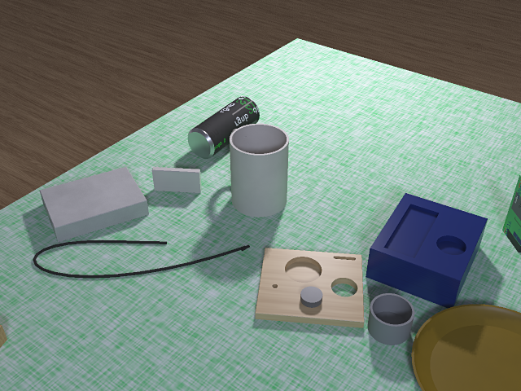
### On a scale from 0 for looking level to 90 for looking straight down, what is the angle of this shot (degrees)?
approximately 37°

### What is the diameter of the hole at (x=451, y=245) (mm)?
approximately 35 mm

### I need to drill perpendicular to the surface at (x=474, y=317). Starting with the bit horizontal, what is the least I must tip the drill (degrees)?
approximately 61°

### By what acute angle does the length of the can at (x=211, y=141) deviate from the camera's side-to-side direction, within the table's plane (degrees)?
approximately 56°

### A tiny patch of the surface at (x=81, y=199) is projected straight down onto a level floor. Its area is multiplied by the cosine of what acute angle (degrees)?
approximately 0°

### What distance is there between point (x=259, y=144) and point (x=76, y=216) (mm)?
approximately 270 mm

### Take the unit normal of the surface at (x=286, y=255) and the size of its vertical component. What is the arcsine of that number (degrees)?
approximately 90°

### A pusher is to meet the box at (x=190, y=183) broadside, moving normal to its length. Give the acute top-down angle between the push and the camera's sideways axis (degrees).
approximately 85°

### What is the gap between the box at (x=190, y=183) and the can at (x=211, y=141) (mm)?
approximately 69 mm

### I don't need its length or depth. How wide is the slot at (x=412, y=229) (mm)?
approximately 38 mm

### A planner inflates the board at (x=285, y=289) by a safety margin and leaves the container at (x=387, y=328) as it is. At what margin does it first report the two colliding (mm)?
approximately 5 mm

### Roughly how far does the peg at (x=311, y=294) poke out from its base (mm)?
approximately 9 mm

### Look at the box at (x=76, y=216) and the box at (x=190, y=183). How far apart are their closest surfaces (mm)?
approximately 26 mm

